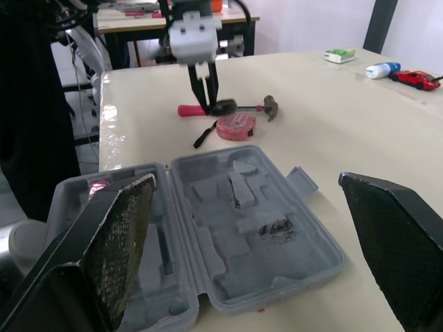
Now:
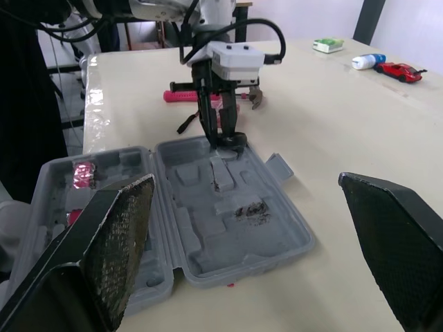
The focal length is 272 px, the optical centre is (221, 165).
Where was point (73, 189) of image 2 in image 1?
hidden
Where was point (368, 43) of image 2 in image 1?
[379, 52]
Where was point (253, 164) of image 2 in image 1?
[273, 179]
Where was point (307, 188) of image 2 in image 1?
[332, 203]
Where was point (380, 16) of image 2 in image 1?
[390, 25]
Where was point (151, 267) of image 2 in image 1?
[173, 292]
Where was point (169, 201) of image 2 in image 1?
[189, 220]
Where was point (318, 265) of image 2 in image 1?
[352, 288]
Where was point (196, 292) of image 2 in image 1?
[222, 319]
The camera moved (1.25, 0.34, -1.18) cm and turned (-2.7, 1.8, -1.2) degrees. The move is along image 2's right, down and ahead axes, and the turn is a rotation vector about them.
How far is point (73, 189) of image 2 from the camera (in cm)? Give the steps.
Match in image 1: hidden, so can't triangulate
Depth ~ 28.2 cm
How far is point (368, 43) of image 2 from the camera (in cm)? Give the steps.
Match in image 1: (379, 52)
Lens distortion: small
Without the rotation = (379, 52) rotated by (2.7, -1.8, 1.2) degrees = (373, 42)
Disparity in x = 373 - 368 = 5 px, too small to triangulate
Depth ~ 92.4 cm
